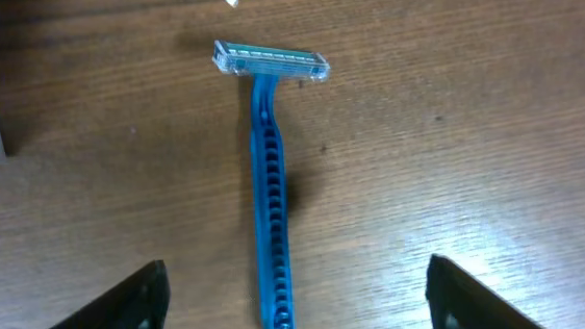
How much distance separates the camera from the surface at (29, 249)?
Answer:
The surface at (29, 249) is at a depth of 12.7 centimetres.
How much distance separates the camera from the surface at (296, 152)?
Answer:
The surface at (296, 152) is at a depth of 13.6 centimetres.
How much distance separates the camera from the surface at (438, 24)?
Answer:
The surface at (438, 24) is at a depth of 14.0 centimetres.
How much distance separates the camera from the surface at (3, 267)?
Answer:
The surface at (3, 267) is at a depth of 12.7 centimetres.
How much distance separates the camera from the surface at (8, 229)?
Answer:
The surface at (8, 229) is at a depth of 12.6 centimetres.
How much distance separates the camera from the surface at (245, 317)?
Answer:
The surface at (245, 317) is at a depth of 13.6 centimetres.
